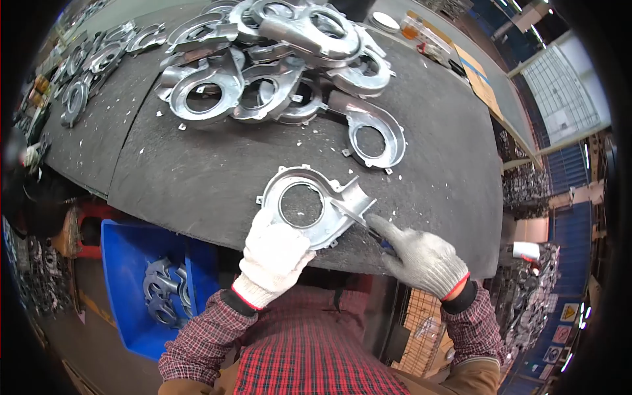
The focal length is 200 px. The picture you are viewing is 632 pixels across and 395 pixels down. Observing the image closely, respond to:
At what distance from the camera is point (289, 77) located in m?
0.370

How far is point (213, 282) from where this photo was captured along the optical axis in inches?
22.01

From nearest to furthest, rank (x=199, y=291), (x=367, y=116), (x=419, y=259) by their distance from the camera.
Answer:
1. (x=419, y=259)
2. (x=367, y=116)
3. (x=199, y=291)

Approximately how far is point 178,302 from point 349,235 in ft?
2.648

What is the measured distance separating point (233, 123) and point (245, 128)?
0.029m

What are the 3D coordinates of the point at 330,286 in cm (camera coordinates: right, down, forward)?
(5.4, 24.6, 52.4)

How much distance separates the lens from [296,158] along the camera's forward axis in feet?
1.305

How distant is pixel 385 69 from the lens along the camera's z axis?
0.367m

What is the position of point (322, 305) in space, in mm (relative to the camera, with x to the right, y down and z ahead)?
(28, 268, 453)

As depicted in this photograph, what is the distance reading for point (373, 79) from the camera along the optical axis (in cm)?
35.9

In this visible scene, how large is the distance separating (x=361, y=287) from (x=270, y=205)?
39.0 cm

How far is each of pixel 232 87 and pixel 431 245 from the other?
0.468 meters

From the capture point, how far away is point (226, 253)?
1.889ft

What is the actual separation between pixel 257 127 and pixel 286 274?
290 mm

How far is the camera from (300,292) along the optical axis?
48.3 centimetres

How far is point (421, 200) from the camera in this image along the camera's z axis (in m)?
0.446

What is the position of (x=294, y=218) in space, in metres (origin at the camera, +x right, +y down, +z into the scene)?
(-0.030, 0.039, 0.378)

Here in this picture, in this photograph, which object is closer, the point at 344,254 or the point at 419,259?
the point at 419,259

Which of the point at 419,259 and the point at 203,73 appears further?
the point at 203,73

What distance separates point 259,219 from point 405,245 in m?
0.236

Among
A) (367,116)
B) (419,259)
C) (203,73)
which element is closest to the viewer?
(419,259)

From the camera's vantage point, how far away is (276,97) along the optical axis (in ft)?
1.196
